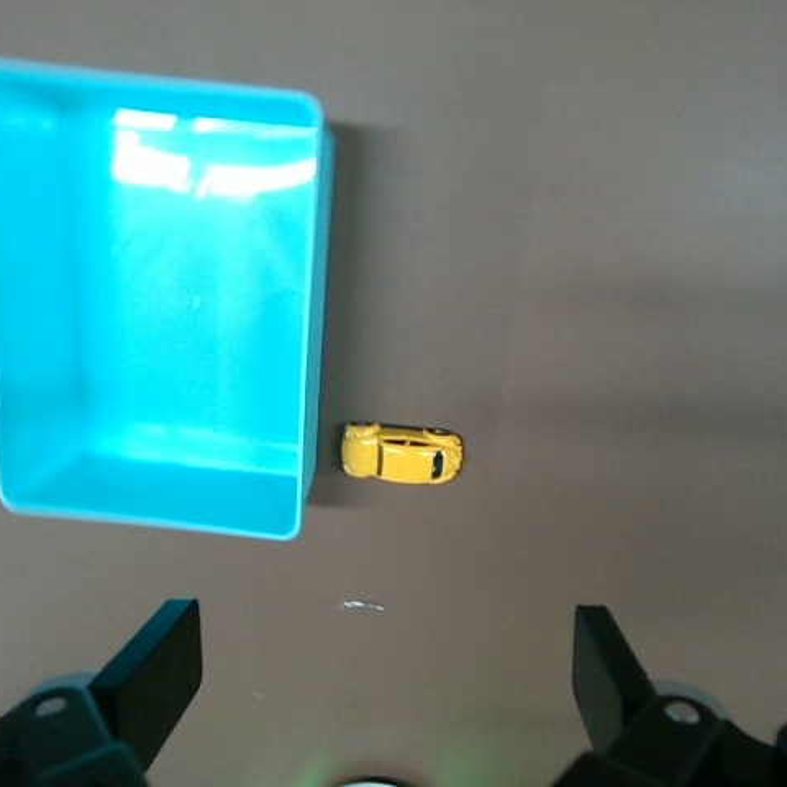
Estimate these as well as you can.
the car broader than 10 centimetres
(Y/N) N
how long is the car 10.6 centimetres
